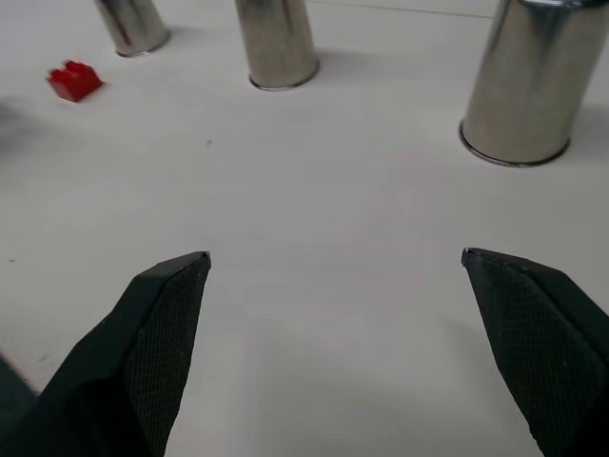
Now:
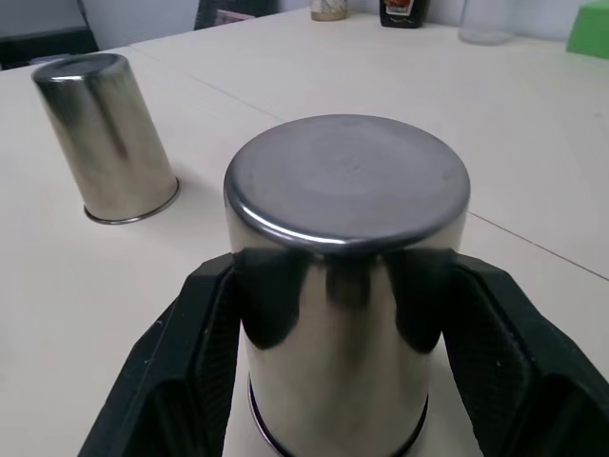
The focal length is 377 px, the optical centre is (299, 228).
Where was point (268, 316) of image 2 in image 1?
on the gripper
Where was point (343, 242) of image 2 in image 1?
out of view
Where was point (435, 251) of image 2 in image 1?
on the gripper
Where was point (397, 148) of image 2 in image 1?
out of view
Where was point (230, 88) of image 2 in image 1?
out of view
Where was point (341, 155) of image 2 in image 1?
out of view
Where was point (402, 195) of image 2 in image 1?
out of view
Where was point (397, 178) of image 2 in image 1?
out of view
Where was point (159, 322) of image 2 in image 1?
on the gripper
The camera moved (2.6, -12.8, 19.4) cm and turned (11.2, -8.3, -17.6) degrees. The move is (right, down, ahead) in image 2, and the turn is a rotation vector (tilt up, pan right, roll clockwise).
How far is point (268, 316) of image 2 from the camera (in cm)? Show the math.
Same point in image 1: it moves with the camera, so can't triangulate
Estimated depth ≈ 7.5 cm
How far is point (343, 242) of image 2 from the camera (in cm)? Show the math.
Same point in image 1: out of view, so can't triangulate
Estimated depth ≈ 6.3 cm
